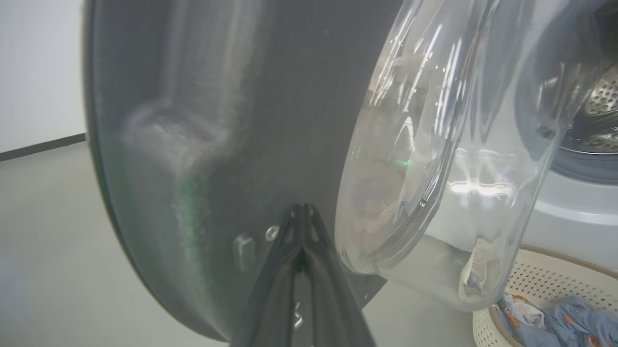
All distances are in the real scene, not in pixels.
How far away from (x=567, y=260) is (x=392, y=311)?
0.359m

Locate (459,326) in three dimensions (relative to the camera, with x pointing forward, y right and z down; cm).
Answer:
(47.6, 31.5, 33.0)

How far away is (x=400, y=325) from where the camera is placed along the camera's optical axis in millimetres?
487

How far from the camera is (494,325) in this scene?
1.227ft

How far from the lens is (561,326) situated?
0.392 m

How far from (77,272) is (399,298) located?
32.55 inches

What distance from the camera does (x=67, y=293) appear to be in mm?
567

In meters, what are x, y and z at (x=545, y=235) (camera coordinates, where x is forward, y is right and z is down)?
(0.443, 0.466, 0.135)

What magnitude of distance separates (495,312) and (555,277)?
19.9 centimetres

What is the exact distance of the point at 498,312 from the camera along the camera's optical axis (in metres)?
0.422

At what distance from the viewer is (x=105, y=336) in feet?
1.606

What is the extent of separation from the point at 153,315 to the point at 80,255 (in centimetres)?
34.0

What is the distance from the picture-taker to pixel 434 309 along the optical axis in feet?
1.657

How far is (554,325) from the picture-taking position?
399 millimetres

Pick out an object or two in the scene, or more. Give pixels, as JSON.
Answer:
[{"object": "small screw", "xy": [272, 233]}]
